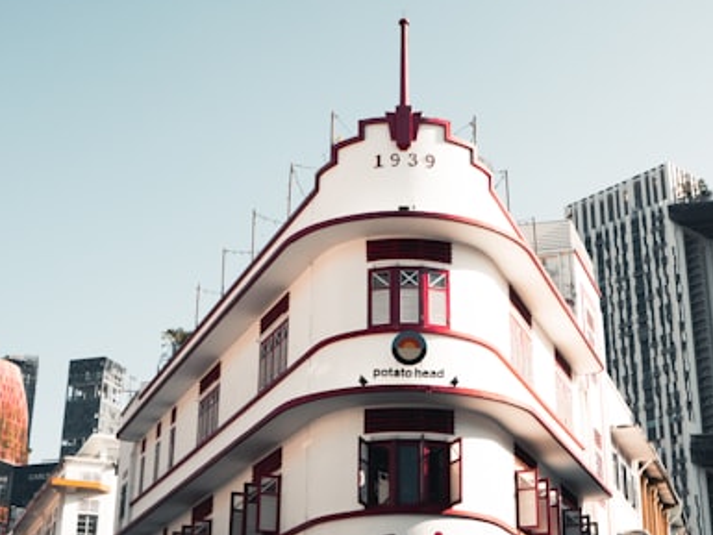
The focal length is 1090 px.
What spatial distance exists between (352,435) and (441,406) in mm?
2128

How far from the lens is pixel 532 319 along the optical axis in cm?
3051

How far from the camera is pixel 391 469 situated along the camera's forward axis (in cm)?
2399

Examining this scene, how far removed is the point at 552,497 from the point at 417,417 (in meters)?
6.41

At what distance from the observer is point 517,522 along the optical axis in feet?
84.6

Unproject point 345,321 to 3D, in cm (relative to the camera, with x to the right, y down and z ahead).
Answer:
(-20, 126, 2536)

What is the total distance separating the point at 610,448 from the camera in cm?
3956

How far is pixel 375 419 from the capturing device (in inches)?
972

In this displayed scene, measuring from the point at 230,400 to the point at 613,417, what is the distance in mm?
16704

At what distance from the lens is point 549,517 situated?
26.6 metres

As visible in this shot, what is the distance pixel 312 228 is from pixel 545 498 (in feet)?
29.2

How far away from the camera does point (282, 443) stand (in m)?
27.7

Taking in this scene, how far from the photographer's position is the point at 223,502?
105 feet

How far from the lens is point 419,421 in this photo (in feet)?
80.7

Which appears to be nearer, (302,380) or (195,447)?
(302,380)

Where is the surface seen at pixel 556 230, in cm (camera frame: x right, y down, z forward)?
(773, -141, 4126)

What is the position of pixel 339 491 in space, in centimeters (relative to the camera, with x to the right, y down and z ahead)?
(-32, 500, 2423)

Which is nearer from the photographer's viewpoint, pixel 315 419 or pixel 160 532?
pixel 315 419

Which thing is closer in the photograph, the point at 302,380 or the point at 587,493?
the point at 302,380

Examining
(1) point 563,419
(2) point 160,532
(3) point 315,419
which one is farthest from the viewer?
(2) point 160,532

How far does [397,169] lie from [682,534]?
43291mm

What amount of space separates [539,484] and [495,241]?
621cm

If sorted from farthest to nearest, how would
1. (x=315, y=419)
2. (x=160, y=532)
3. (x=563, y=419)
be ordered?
(x=160, y=532)
(x=563, y=419)
(x=315, y=419)
